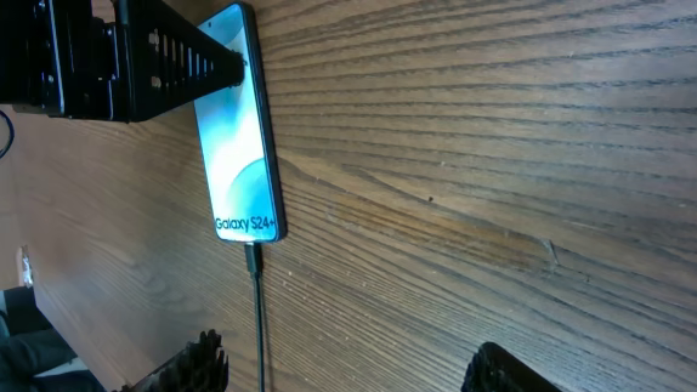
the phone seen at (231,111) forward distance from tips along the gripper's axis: 20.6 cm.
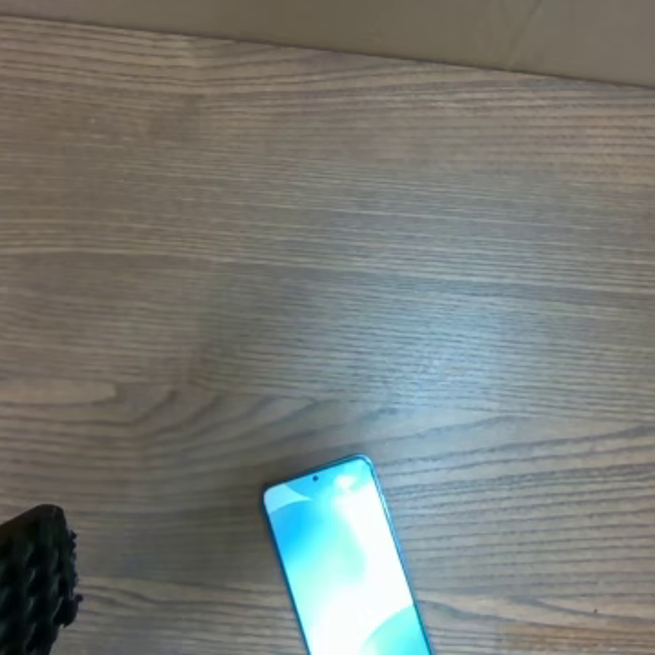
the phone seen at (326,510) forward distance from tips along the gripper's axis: 22.3 cm.
